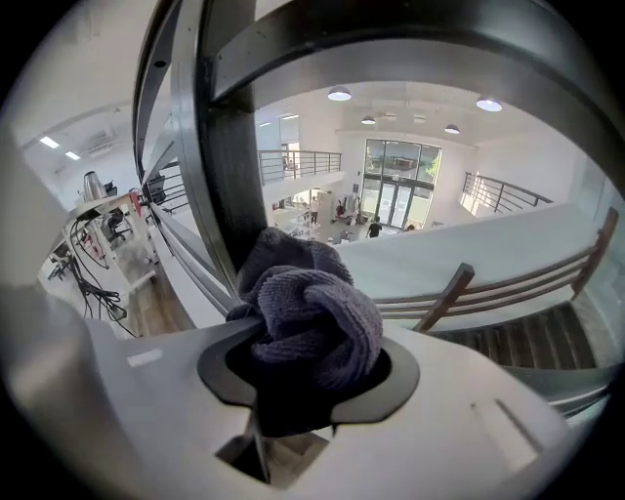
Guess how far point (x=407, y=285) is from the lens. 4.1 feet
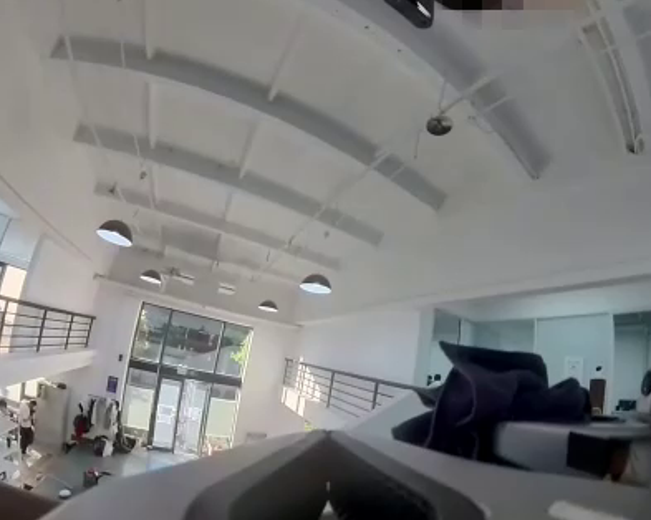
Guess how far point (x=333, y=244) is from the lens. 13.7 feet
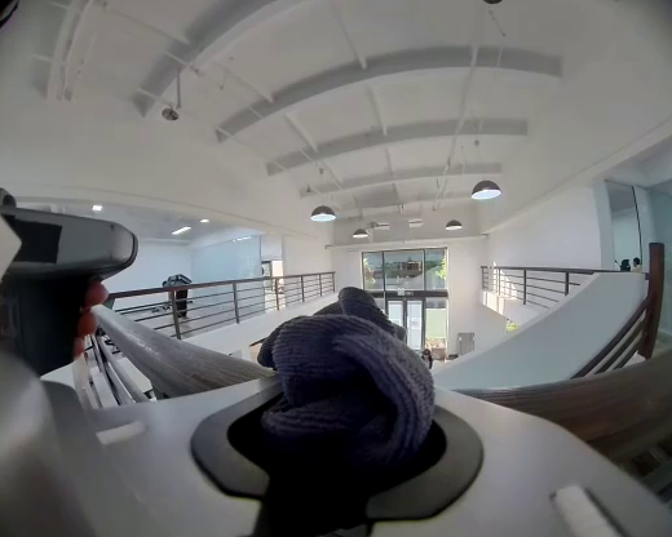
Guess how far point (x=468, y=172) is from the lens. 10.0 feet
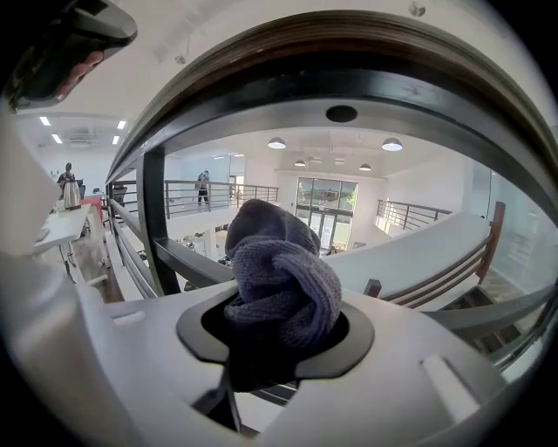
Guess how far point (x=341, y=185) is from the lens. 17.3 feet
